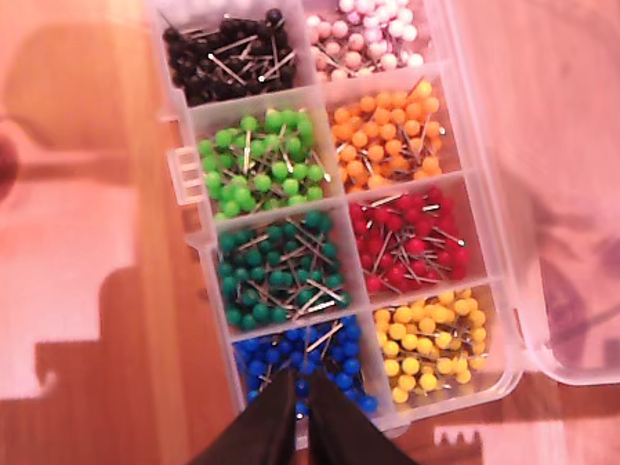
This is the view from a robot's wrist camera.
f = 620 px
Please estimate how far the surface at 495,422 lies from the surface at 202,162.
about 0.095 m
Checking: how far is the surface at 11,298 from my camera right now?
about 0.143 m
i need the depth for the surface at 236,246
about 0.142 m
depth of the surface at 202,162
about 0.141 m
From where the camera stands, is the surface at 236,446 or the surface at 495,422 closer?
the surface at 236,446
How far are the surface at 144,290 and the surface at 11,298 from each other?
about 0.030 m
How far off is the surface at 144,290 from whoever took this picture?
about 0.147 m
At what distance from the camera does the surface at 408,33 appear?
about 0.154 m
